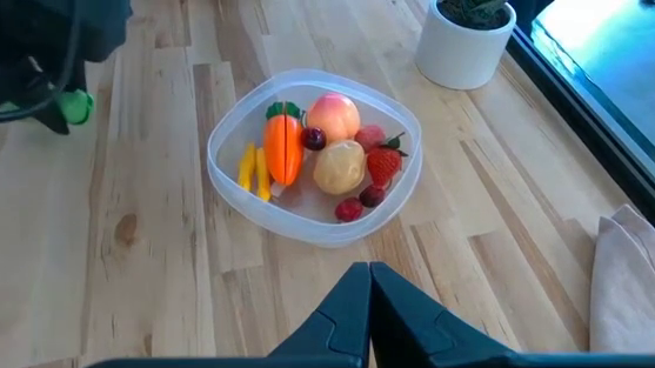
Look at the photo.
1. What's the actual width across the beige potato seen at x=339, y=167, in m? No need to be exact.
0.05 m
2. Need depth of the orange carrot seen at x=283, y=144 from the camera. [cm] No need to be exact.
35 cm
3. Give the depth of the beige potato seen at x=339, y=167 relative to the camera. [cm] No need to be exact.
34 cm
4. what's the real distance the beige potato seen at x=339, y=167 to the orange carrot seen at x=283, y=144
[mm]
55 mm
